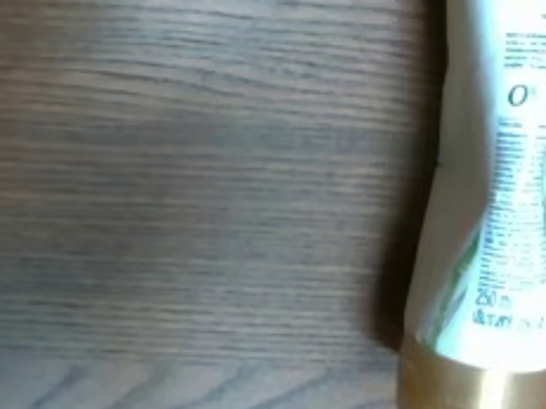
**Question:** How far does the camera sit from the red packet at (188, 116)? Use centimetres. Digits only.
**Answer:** Not found.

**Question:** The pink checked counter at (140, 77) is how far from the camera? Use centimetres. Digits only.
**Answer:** Not found.

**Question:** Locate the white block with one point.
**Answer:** White block not visible.

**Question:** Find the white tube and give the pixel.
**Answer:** (528, 109)

